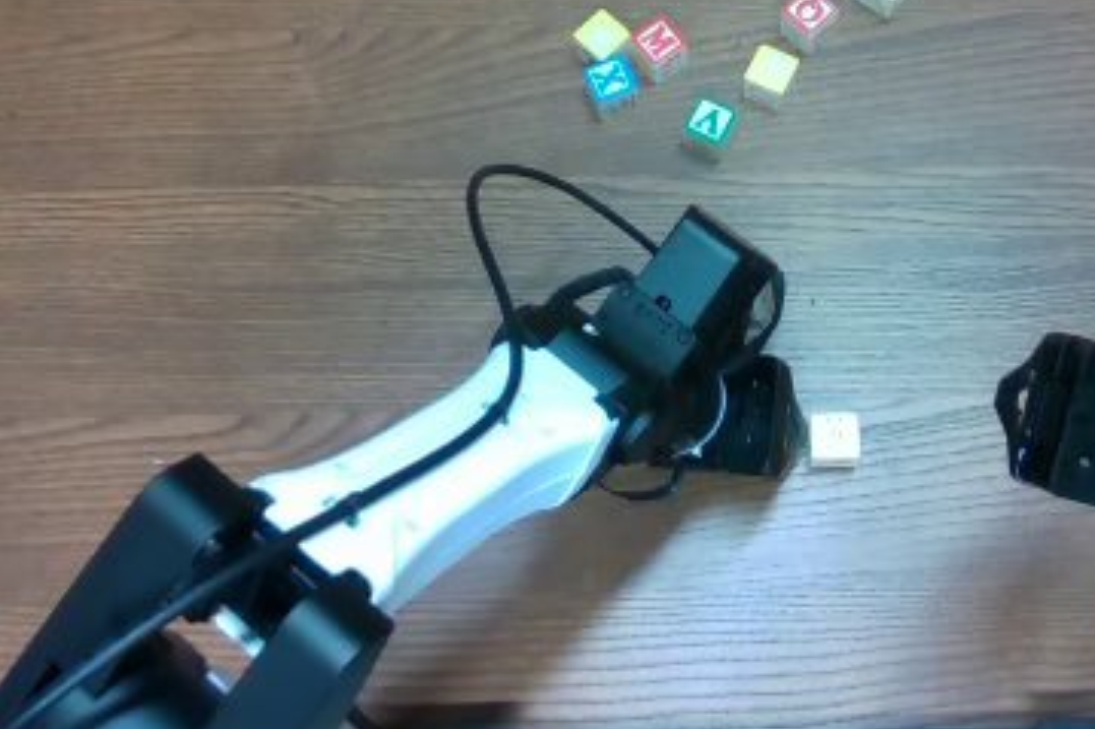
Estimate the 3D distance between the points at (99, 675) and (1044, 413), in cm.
37.5
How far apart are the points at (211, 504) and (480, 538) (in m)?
0.13
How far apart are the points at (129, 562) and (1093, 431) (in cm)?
37.0
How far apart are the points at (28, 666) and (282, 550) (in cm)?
8.6
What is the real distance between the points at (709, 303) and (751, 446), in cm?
12.8
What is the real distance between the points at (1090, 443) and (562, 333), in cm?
23.2
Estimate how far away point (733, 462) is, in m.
0.78
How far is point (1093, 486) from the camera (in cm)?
57.4
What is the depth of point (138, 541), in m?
0.45
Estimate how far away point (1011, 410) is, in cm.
65.0
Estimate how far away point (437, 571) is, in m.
0.53
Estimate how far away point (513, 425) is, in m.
0.56
